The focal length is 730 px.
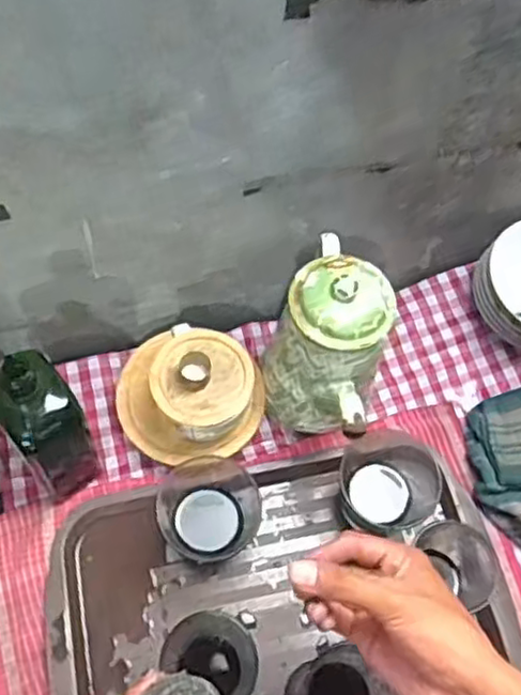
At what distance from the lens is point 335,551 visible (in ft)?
1.536

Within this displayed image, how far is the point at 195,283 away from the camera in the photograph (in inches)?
30.25

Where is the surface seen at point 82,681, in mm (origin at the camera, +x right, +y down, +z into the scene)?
(-163, 307, 678)

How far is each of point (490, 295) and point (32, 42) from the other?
547 millimetres

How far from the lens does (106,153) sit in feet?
1.861

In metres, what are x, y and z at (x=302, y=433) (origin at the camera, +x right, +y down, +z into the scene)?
(0.046, 0.094, 0.802)

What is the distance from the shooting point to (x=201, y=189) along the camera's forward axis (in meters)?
0.645

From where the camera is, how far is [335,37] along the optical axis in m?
0.525

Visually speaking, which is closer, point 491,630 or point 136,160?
point 136,160

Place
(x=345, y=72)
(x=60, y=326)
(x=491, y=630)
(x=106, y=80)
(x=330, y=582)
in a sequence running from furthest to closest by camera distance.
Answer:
(x=60, y=326)
(x=491, y=630)
(x=345, y=72)
(x=106, y=80)
(x=330, y=582)

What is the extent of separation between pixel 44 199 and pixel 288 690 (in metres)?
0.496

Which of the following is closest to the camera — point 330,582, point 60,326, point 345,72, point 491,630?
point 330,582

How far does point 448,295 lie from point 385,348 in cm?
10.3

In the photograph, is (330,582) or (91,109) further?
(91,109)

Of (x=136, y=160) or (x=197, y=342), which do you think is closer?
(x=136, y=160)

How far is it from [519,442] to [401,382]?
0.463 ft

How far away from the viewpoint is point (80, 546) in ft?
2.397

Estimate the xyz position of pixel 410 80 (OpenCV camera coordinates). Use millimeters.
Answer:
(121, -216, 585)

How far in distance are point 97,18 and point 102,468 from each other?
46.1cm

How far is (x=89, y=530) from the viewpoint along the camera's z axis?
738mm

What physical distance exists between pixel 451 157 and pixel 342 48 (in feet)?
0.675

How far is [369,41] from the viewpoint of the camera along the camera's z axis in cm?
53.5

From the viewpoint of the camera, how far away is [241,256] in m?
0.790
